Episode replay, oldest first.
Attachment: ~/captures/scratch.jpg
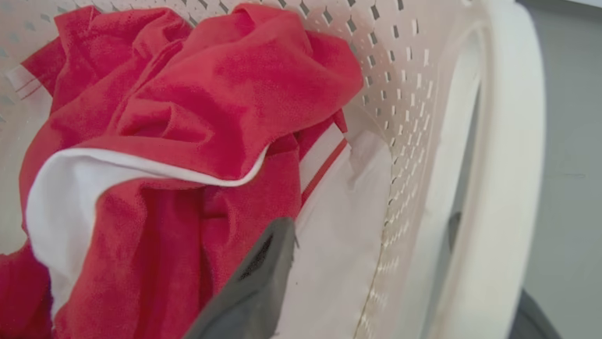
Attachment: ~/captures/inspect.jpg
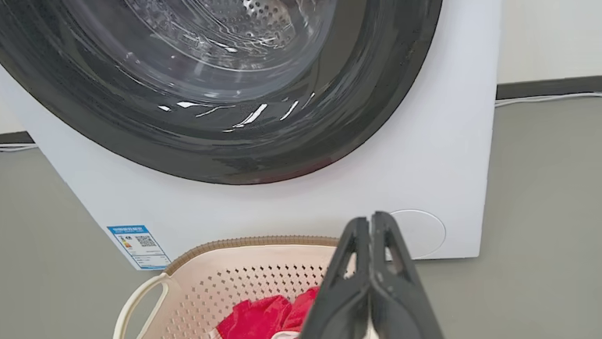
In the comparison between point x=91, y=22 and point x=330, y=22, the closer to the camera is point x=330, y=22.
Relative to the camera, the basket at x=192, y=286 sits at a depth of 60 cm.
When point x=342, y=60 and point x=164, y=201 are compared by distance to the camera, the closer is point x=342, y=60.
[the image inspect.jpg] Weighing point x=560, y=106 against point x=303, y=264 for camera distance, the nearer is point x=303, y=264.
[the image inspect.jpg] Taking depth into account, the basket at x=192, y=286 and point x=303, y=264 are 17 cm apart.
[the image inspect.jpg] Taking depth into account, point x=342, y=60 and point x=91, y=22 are 29 cm apart.
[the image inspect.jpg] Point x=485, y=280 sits 60 cm from the camera.
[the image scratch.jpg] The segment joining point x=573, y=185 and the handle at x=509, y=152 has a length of 21 cm.
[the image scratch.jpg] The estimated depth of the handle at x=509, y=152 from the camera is 6 cm.
